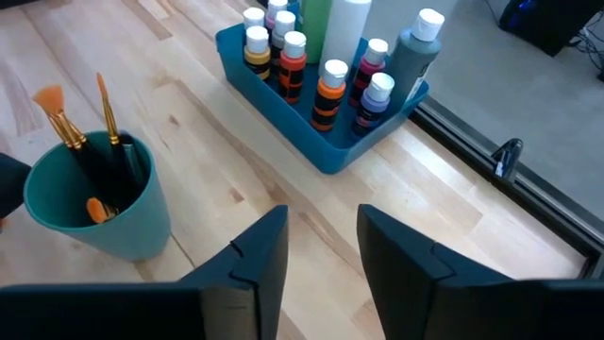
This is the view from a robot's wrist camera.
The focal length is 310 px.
Input: Report the depth value at the surface at (60, 176). Give it in cm. A rough figure will do.
Output: about 24 centimetres
Input: Report the depth value at the surface at (120, 231). Give it in cm. A rough figure will do.
Output: about 23 centimetres
Input: Report the depth value at the surface at (274, 108). Give it in cm. A rough figure will do.
Output: about 39 centimetres
Input: Report the depth value at the surface at (544, 228). Give it in cm. A rough figure will do.
Output: about 39 centimetres
Input: Report the depth value at the surface at (413, 279). Give it in cm. A rough figure will do.
Output: about 6 centimetres
Input: Report the depth value at the surface at (444, 167). Give it in cm. A rough figure will do.
Output: about 42 centimetres
Input: The surface at (412, 74) is how far from the camera? Give it in cm. A rough figure will do.
Output: about 36 centimetres
